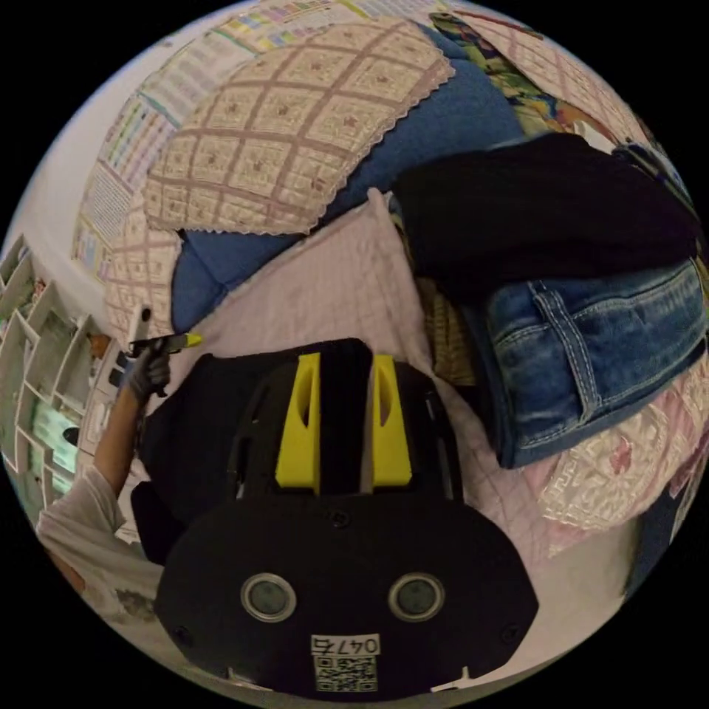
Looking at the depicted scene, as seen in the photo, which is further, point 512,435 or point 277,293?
point 277,293

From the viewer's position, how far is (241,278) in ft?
1.928

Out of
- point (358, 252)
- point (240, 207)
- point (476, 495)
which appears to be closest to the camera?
point (476, 495)

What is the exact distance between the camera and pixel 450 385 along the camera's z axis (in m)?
0.142

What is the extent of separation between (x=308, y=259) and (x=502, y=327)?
423mm

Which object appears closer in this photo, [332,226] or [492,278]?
[492,278]

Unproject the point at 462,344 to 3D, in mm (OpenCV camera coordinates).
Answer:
(82, -10, 143)

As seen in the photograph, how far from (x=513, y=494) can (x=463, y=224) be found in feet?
0.552

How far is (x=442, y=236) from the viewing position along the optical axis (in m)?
0.094

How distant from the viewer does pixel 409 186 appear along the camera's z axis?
0.510ft

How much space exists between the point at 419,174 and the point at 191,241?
750 millimetres

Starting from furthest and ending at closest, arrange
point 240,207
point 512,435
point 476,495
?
point 240,207 > point 476,495 > point 512,435

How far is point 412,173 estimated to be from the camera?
0.553 feet

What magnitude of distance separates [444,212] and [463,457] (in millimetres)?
154

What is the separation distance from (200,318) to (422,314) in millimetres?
861

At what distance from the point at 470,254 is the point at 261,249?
57.1cm

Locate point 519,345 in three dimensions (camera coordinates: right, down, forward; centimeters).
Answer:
(7.7, -0.6, 7.7)

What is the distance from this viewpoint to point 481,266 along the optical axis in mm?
84

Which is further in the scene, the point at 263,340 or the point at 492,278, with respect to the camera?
the point at 263,340

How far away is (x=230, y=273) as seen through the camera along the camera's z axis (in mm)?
569

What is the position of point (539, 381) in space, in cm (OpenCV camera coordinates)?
(8.3, 1.0, 7.0)

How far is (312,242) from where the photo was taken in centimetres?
45.7

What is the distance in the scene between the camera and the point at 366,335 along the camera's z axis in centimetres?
23.5
